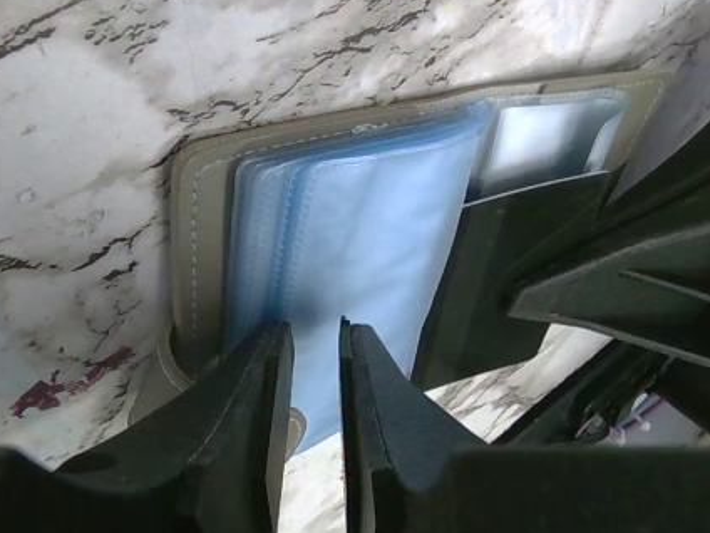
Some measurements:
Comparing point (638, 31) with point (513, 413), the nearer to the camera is point (638, 31).
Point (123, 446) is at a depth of 78 millimetres.
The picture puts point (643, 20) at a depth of 196 millimetres.
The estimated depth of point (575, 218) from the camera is 203 millimetres.
